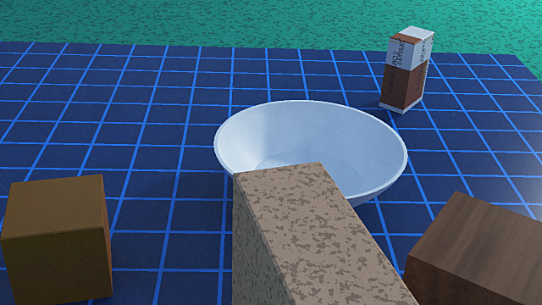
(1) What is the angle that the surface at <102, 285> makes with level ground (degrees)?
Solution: 90 deg
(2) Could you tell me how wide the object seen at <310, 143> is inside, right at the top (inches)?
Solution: 3.8 inches
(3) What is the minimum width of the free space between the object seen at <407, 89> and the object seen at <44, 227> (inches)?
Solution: 8.4 inches
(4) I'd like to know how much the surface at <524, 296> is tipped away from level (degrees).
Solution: 0 deg
